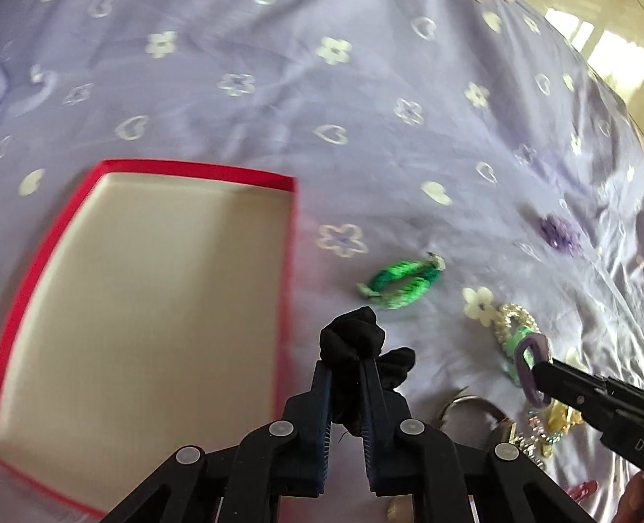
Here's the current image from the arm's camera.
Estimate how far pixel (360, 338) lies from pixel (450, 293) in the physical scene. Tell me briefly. About 0.166 m apart.
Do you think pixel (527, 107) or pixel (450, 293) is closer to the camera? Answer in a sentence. Pixel (450, 293) is in front.
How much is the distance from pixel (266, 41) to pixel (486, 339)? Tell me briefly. Around 0.433 m.
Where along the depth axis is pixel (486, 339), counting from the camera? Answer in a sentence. The camera is 0.232 m from pixel (486, 339).
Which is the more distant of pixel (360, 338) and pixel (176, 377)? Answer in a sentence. Pixel (176, 377) is deeper.
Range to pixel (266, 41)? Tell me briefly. Approximately 0.326 m.
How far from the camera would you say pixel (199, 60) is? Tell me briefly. About 0.324 m from the camera.
